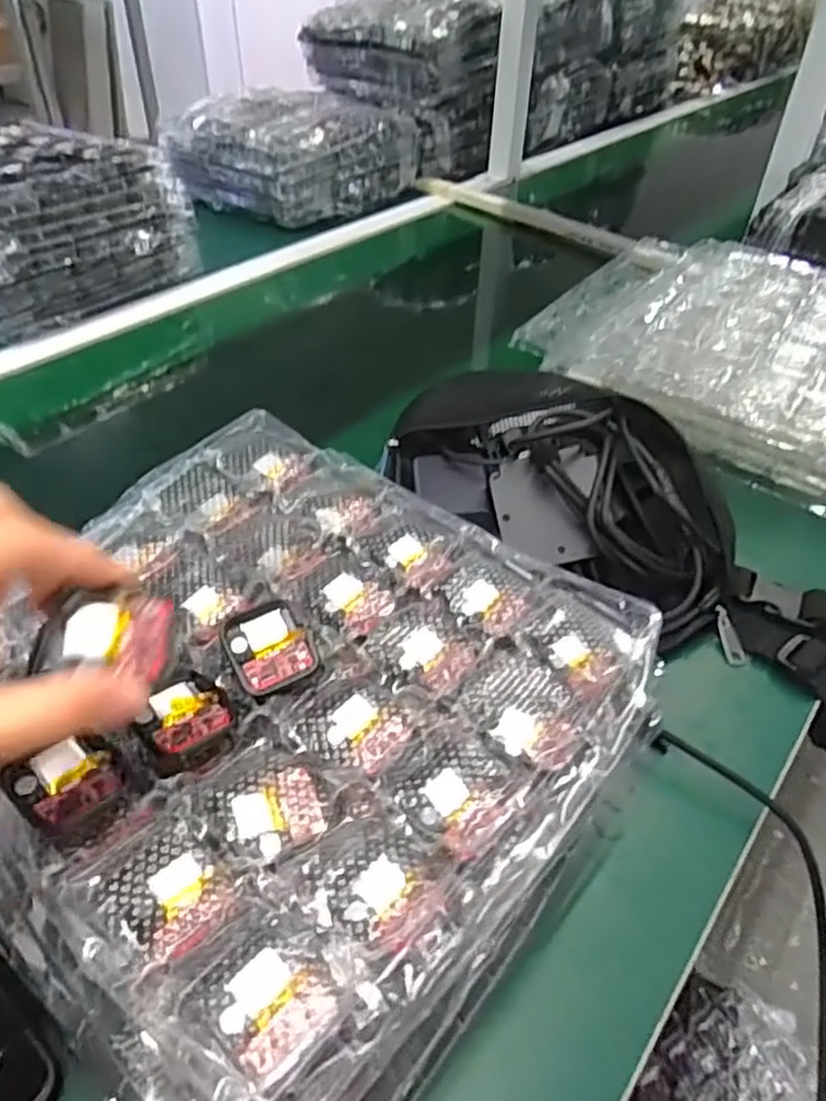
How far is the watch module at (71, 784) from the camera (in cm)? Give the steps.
Edge pixels: (9, 801), (120, 754)
Physical size ≈ 4.6 cm
Size in the image = √((120 - 9)² + (801 - 754)²) = 121 px
Focal length ≈ 740 px
Distance = focal length × physical size / size in the image = 740 × 4.6 / 121 = 28.1 cm
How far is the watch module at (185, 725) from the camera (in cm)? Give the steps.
Edge pixels: (145, 750), (227, 698)
Physical size ≈ 4.2 cm
Size in the image = √((227 - 145)² + (750 - 698)²) = 97 px
Distance = focal length × physical size / size in the image = 740 × 4.2 / 97 = 32.0 cm
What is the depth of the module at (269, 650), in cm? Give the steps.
Edge pixels: (250, 609), (288, 690)
Physical size ≈ 4.2 cm
Size in the image = √((288 - 250)² + (690 - 609)²) = 89 px
Distance = focal length × physical size / size in the image = 740 × 4.2 / 89 = 34.9 cm
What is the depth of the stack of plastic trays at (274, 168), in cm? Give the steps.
Edge pixels: (159, 143), (418, 155)
Physical size ≈ 38.3 cm
Size in the image = √((418 - 159)² + (155 - 143)²) = 259 px
Distance = focal length × physical size / size in the image = 740 × 38.3 / 259 = 109.4 cm
